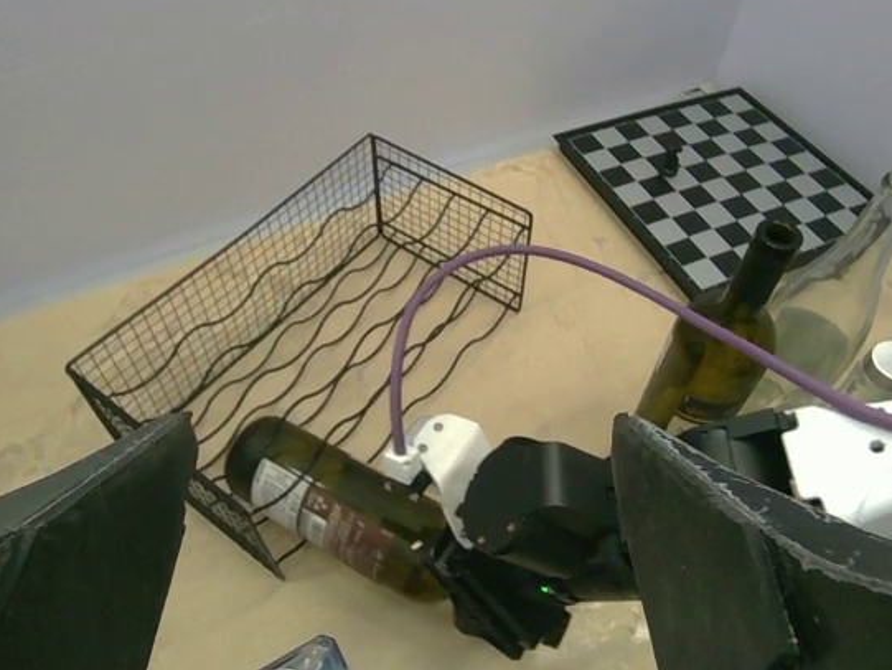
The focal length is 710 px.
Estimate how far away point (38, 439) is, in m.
0.67
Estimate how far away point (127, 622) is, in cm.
11.1
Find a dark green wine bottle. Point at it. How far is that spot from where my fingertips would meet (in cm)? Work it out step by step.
Where the fingertips would meet: at (403, 425), depth ~ 14.8 cm
Dark green wine bottle: at (360, 515), depth ~ 51.9 cm
Ahead = object depth - fingertip depth = 51.9 - 14.8 = 37.1 cm
Right of the fingertips ~ -5.2 cm
Down from the fingertips ~ 12.7 cm
Total distance = sqrt(ahead**2 + right**2 + down**2) = sqrt(37.1**2 + (-5.2)**2 + 12.7**2) = 39.6 cm
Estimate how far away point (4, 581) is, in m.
0.08
